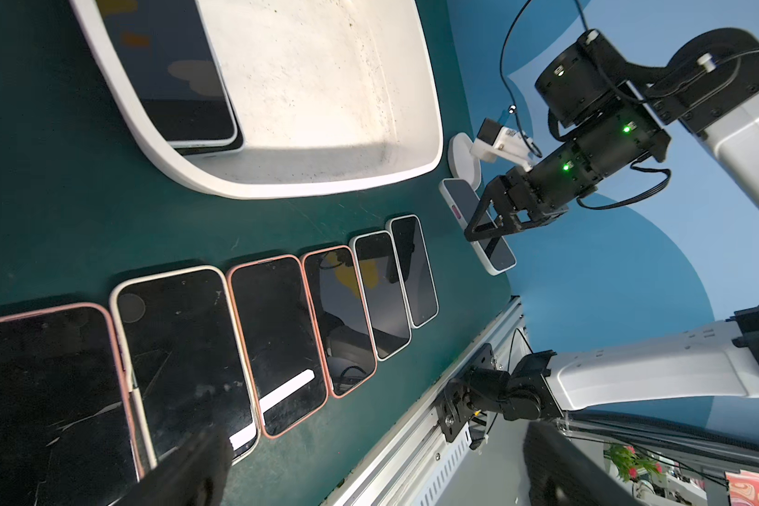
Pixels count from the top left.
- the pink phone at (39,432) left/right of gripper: Left.
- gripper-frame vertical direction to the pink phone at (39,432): Down.
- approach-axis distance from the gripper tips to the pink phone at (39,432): 51 mm.
